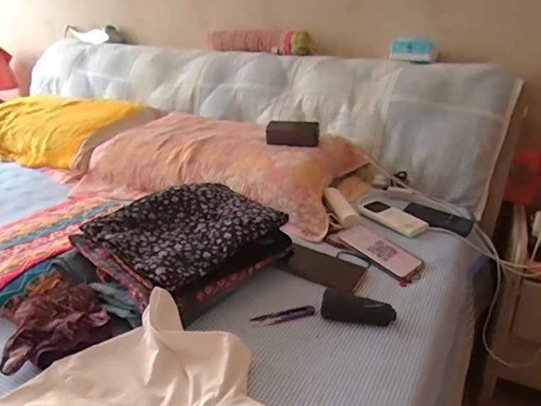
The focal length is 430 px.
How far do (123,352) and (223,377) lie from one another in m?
0.14

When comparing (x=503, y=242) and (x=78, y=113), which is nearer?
(x=503, y=242)

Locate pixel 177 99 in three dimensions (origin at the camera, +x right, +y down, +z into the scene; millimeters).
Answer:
(-313, -349, 1445)

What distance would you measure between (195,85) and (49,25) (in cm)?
112.0

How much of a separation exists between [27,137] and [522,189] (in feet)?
4.66

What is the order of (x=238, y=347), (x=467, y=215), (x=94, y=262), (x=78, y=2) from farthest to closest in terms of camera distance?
1. (x=78, y=2)
2. (x=467, y=215)
3. (x=94, y=262)
4. (x=238, y=347)

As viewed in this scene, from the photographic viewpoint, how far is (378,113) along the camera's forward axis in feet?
3.84

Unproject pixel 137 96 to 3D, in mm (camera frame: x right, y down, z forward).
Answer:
(-470, -378, 1521)

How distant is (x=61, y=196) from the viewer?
3.381 ft

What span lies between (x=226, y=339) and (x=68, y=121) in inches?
40.69

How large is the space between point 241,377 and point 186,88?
1109 mm

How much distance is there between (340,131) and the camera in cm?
121.4

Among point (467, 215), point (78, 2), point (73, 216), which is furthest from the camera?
point (78, 2)

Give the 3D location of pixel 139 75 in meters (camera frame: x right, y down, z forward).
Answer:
(-0.464, -0.451, 1.524)

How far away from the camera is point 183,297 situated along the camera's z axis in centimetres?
62.2

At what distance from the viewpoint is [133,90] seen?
1532mm

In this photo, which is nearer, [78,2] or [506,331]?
[506,331]

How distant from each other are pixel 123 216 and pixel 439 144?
80.4cm

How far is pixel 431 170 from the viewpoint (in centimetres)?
113.7

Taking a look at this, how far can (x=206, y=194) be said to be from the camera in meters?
0.79

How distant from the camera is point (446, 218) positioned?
0.96 metres

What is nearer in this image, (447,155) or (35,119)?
(447,155)

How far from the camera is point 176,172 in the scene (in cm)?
103.1
